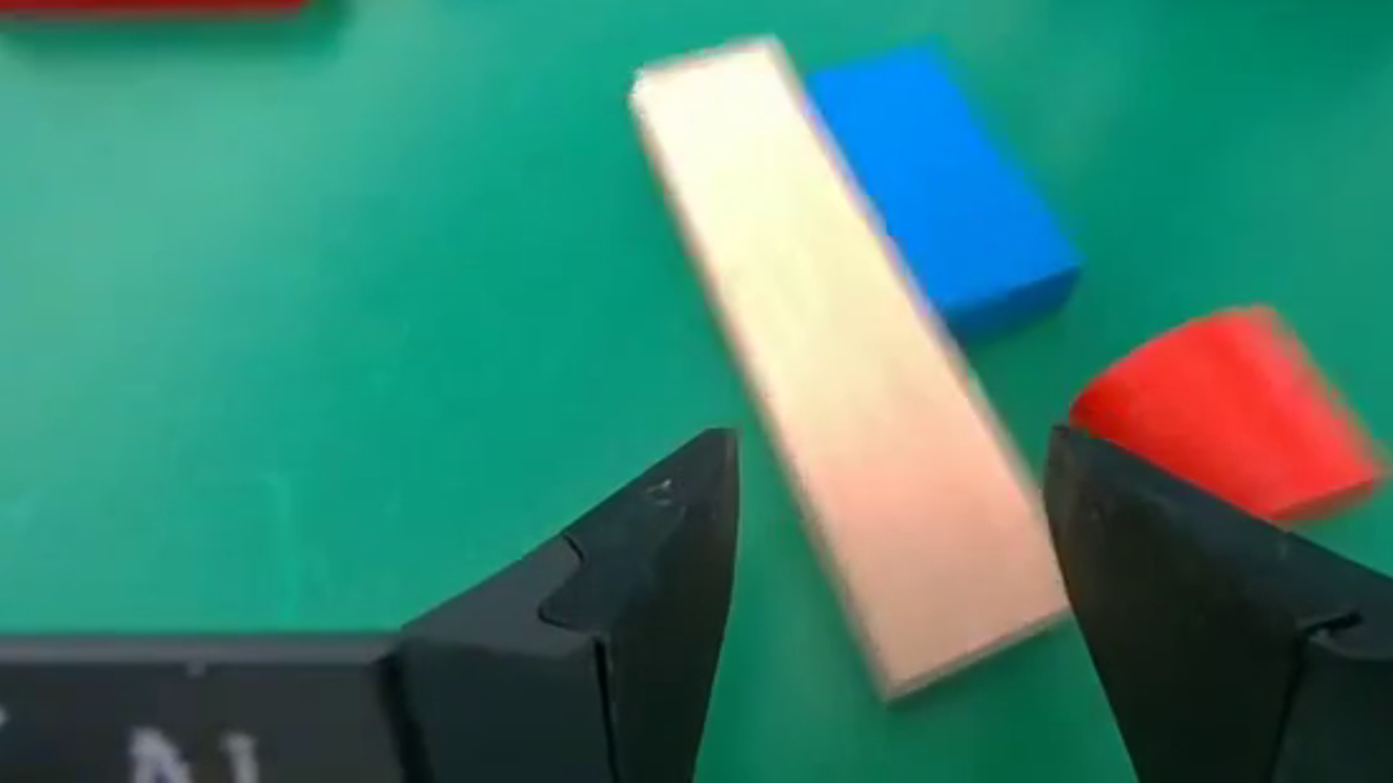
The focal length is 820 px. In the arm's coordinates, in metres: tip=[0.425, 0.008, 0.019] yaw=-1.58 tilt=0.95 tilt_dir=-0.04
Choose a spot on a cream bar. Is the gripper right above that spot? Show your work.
Cream bar: pixel (844, 361)
Where the gripper would land: (883, 497)
Offset right in the image ≈ -0.005 m
Offset up in the image ≈ 0.021 m
Image right, in the arm's axes = (cos(yaw), sin(yaw)) = (cos(-1.58), sin(-1.58)) = (-0.009, -1.000)
Image up, in the arm's axes = (-sin(yaw), cos(yaw)) = (1.000, -0.009)
Move = offset right × image right + offset up × image up = -0.005 × (-0.009, -1.000) + 0.021 × (1.000, -0.009) = (0.021, 0.005) m
New position = tip + move = (0.425, 0.008) + (0.021, 0.005) = (0.446, 0.013) m
Length of the move = √(0.021² + 0.005²) = 0.022 m
Lined up (within 0.02 m)? 0.022 ≥ 0.02, so no
